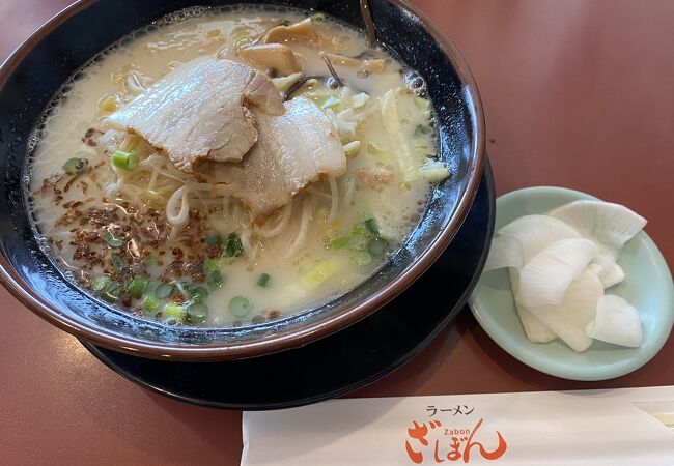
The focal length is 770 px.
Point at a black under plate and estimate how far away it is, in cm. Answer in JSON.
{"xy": [334, 350], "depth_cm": 33.5}
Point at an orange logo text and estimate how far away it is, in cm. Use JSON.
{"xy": [450, 443], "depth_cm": 32.6}
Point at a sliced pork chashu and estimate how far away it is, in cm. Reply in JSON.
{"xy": [201, 112], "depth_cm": 36.1}
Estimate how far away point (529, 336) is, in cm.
35.4
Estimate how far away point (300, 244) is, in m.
0.36
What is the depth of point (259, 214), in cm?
34.9
